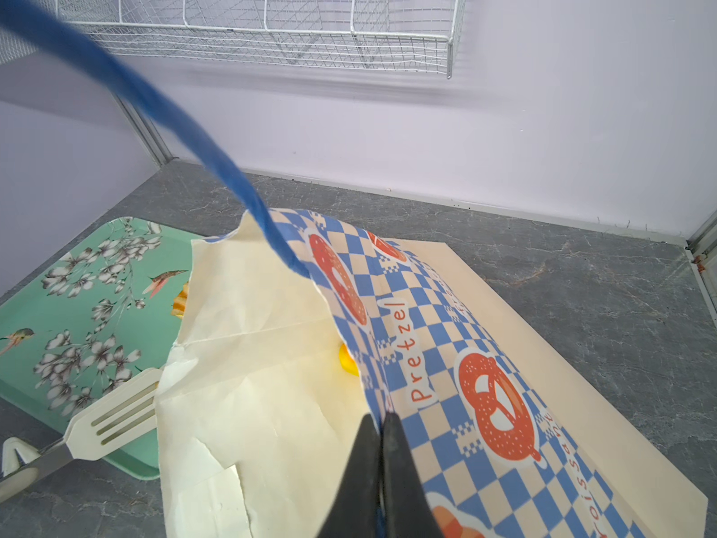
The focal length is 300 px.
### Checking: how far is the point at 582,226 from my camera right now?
About 52.4 cm from the camera.

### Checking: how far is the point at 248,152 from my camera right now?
About 72.9 cm from the camera.

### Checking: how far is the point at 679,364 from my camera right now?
About 36.2 cm from the camera.

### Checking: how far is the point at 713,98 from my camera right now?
About 36.1 cm from the camera.

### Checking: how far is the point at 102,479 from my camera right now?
About 37.4 cm from the camera.

